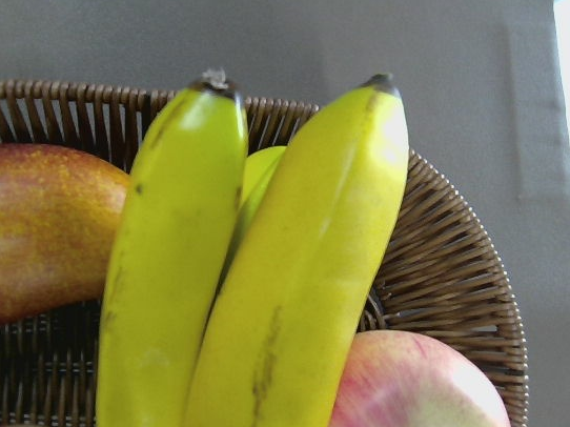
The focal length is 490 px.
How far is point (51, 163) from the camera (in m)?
0.17
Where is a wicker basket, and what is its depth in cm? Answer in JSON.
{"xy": [441, 286], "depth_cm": 22.1}
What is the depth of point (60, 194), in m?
0.16
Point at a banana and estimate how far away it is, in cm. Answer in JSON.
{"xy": [289, 302], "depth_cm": 13.0}
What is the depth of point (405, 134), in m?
0.15
